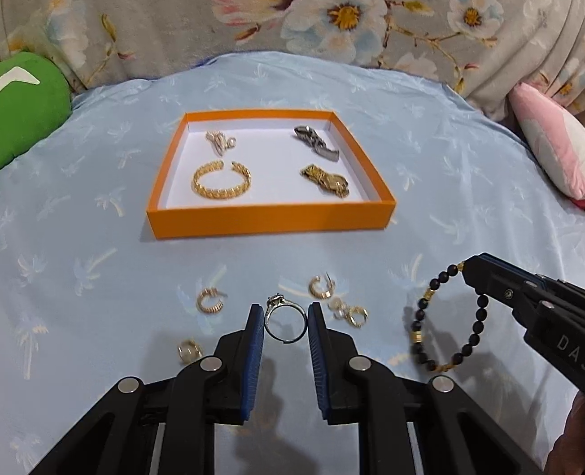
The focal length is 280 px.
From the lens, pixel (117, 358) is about six inches away.
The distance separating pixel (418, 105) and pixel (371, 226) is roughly fourteen inches.
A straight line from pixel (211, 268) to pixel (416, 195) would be nine inches long.
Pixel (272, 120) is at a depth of fourteen inches.
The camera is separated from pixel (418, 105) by eighteen inches.
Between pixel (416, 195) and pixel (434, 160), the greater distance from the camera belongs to pixel (434, 160).
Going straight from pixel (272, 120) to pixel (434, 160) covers nine inches.
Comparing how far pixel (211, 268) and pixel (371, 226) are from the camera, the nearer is pixel (211, 268).
